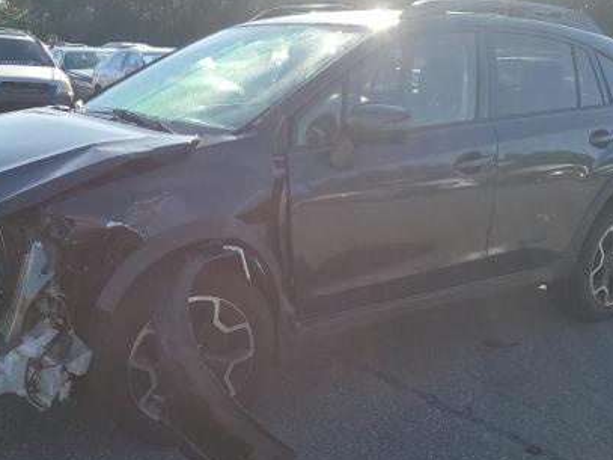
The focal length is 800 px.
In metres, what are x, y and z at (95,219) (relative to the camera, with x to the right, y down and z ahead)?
(-0.79, -0.04, 2.96)

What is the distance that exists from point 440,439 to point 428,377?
26.4 inches

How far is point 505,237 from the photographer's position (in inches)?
177

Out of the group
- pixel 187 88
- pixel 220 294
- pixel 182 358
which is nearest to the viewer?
pixel 182 358

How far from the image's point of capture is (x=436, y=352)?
4.62 meters

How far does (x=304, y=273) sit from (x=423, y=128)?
3.38 ft

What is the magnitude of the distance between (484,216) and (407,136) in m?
0.69

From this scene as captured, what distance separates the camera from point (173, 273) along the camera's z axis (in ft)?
10.3

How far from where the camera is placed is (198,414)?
2688 millimetres

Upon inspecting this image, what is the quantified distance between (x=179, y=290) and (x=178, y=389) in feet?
1.20

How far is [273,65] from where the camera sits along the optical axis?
3.97 m

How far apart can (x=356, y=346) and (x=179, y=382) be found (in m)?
2.05

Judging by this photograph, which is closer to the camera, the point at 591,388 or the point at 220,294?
the point at 220,294

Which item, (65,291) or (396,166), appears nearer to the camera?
(65,291)

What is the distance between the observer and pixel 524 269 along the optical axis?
4.70 m

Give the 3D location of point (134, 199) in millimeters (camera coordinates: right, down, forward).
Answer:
(-659, -116, 3059)

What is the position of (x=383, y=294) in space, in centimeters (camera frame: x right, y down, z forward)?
(37, 32, 395)

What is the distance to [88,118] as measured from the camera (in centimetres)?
396

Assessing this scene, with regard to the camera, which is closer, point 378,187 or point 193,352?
point 193,352

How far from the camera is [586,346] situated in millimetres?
4917

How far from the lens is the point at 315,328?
370 cm

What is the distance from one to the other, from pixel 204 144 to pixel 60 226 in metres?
0.75

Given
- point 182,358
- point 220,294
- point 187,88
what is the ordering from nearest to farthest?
1. point 182,358
2. point 220,294
3. point 187,88
